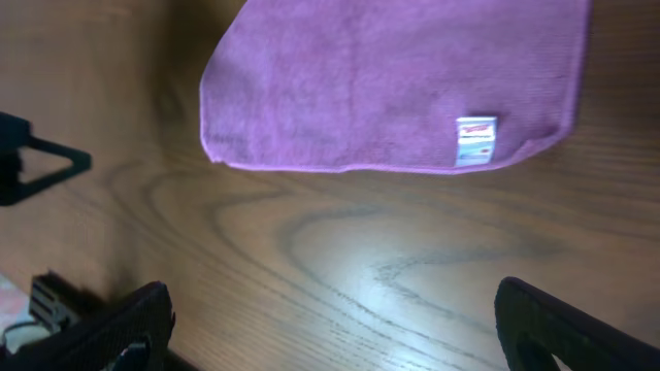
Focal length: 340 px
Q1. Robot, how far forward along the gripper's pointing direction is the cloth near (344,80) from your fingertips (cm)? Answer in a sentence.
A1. Looking down the gripper's axis, the fingertips are behind the cloth near (344,80) by 20.1 centimeters.

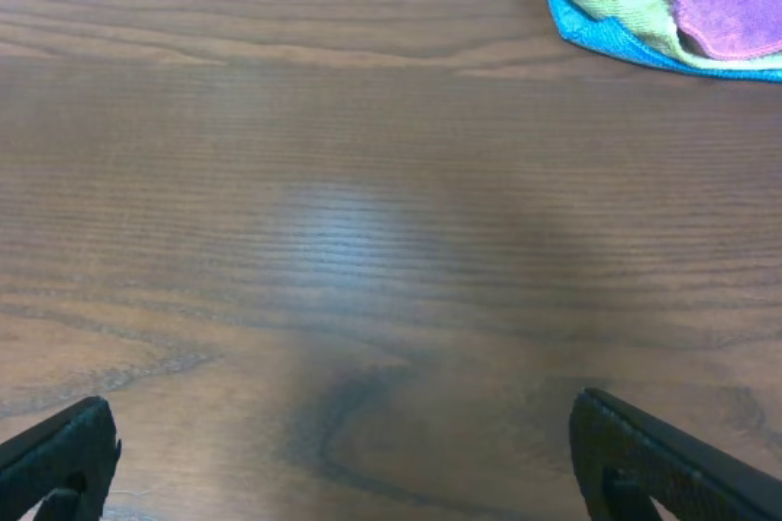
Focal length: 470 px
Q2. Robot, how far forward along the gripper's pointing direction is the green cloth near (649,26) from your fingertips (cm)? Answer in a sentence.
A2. Looking down the gripper's axis, the fingertips are behind the green cloth near (649,26) by 22.2 centimeters.

